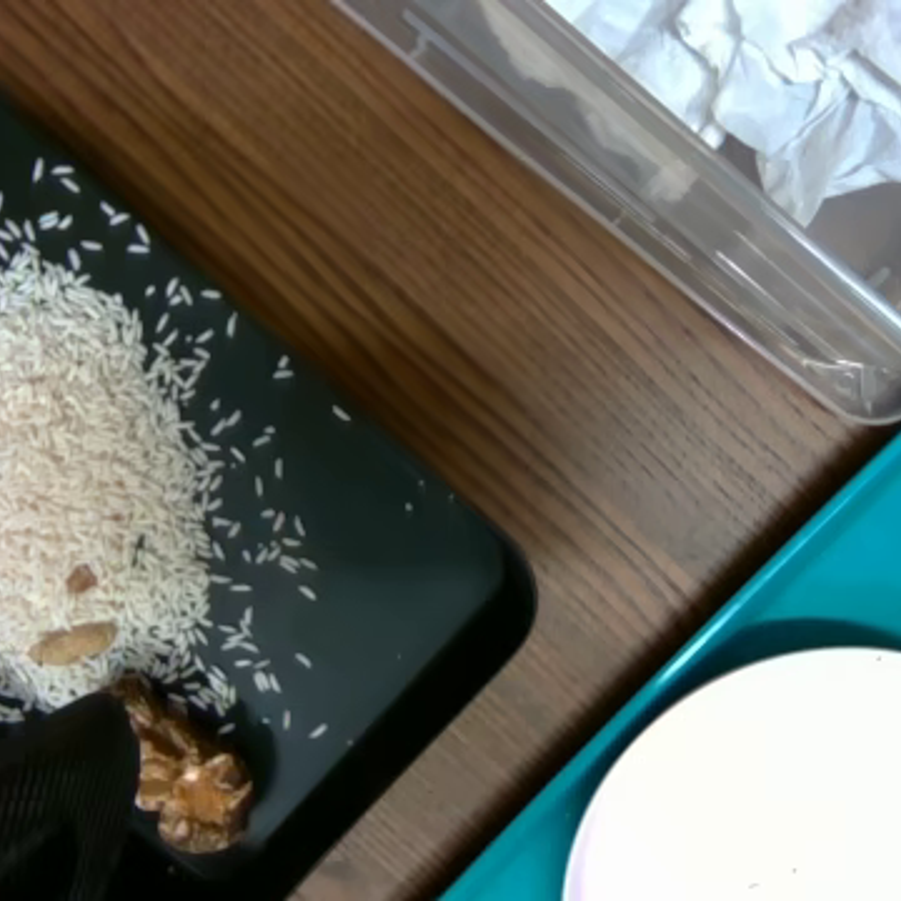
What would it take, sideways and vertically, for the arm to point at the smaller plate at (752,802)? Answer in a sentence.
The offset is 80mm to the right and 166mm down.
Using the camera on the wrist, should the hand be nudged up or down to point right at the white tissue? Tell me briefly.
Up in the wrist-cam view.
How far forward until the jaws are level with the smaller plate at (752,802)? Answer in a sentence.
The smaller plate at (752,802) is 134mm ahead.
